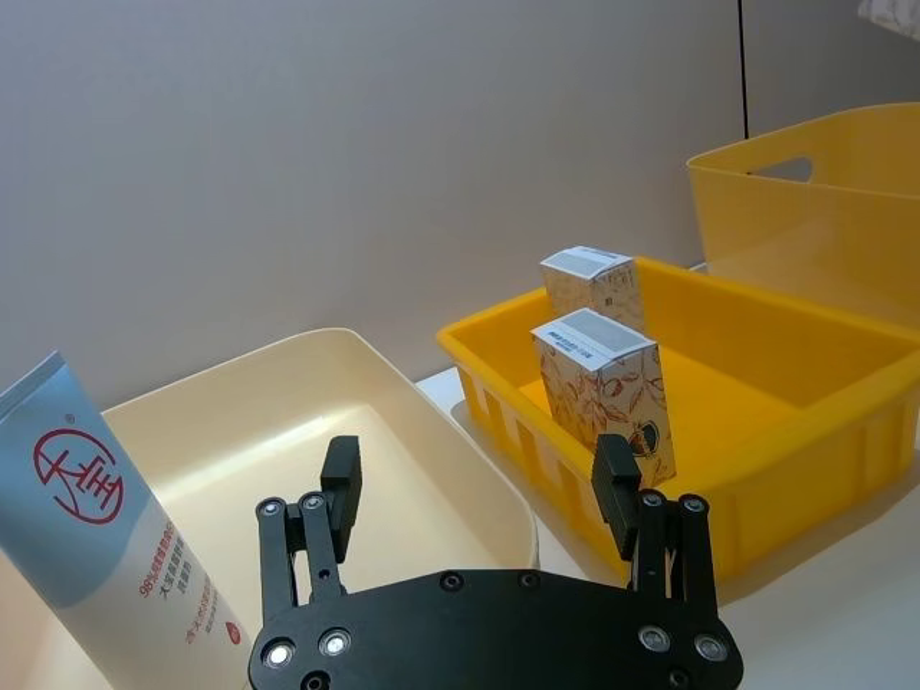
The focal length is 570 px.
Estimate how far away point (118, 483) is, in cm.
21.6
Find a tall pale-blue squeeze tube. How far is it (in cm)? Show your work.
Position in the image: (88, 532)
Endpoints: (39, 594), (163, 511)
Apparent span = √((163 - 39)² + (594 - 511)²) = 149 px
Actual span ≈ 5.3 cm
Depth = focal length · actual span / apparent span = 570 · 5.3 / 149 = 20.3 cm
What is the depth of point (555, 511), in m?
0.317
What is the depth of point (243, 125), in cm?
40.4
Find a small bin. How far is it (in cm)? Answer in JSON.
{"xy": [794, 396], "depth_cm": 33.8}
